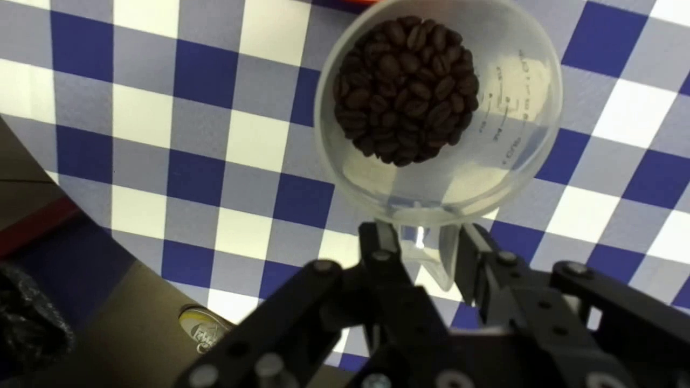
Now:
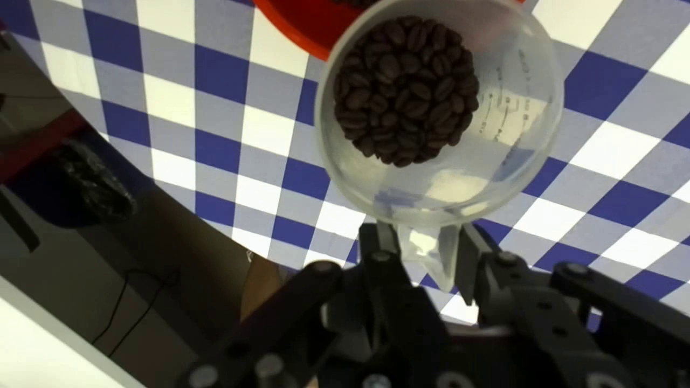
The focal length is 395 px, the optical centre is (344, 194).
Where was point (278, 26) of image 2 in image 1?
out of view
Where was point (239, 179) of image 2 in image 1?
[221, 213]
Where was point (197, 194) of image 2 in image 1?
[166, 244]
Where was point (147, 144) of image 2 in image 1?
[108, 180]
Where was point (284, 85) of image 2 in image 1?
[278, 79]
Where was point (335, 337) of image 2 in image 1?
on the gripper
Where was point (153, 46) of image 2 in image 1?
[128, 47]
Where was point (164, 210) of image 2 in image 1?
[107, 355]
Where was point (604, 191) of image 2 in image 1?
[633, 167]
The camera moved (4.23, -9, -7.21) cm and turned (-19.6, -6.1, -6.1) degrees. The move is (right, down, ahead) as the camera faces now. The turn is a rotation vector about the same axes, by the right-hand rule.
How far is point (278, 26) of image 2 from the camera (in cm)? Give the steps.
Same point in image 1: out of view, so can't triangulate
Depth by eye ≈ 23.1 cm
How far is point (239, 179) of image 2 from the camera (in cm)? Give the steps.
Same point in image 1: (221, 213)
Lens distortion: small
With the camera's turn undone = (221, 213) rotated by (19.6, 6.1, 6.1) degrees = (267, 64)
Shift in y = 64 - 179 = -115 px
Pixels from centre = 64 - 194 = -130 px
Depth = (focal length × move down - pixels from centre × move ahead) / shift = (395 × (-9) - (-130) × (-7.21)) / (-115) = (-3555 - 937.3) / (-115) = -4492.3 / (-115) = 39.1 cm
